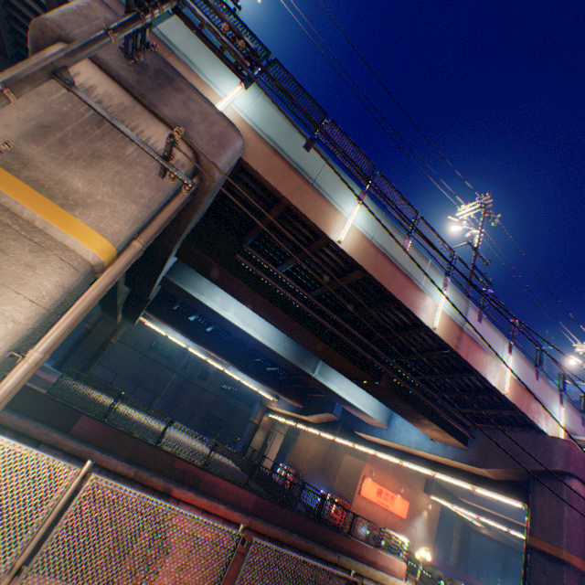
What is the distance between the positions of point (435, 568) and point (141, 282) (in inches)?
1159

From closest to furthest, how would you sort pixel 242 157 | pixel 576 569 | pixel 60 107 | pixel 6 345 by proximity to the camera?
pixel 6 345, pixel 60 107, pixel 242 157, pixel 576 569

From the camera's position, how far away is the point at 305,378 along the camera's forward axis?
19531 millimetres

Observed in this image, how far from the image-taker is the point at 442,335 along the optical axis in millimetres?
11141

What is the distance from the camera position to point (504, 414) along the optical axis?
14.5 m

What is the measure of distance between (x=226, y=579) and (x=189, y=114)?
60.1 feet

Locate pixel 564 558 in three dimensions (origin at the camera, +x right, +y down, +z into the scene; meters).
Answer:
(10.56, 10.31, 11.36)

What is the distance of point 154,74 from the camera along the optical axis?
6398mm

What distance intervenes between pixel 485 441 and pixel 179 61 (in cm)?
2053

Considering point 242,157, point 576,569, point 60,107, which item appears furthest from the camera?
point 576,569

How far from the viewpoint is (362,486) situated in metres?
27.2

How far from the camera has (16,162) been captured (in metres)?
4.94

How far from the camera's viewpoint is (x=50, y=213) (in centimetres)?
504

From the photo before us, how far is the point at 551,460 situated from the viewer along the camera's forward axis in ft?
42.3

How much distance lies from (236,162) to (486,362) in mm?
12438

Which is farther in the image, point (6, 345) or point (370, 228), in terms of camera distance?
point (370, 228)

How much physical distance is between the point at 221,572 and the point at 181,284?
1305 cm

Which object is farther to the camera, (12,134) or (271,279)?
(271,279)

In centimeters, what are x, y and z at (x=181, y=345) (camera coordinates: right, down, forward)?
(-1704, 820, 4488)

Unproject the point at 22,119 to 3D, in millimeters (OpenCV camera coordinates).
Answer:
(-4704, -3016, 5094)

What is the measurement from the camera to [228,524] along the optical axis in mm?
13727

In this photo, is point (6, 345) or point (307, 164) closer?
point (6, 345)

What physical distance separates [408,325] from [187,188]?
9.94 metres
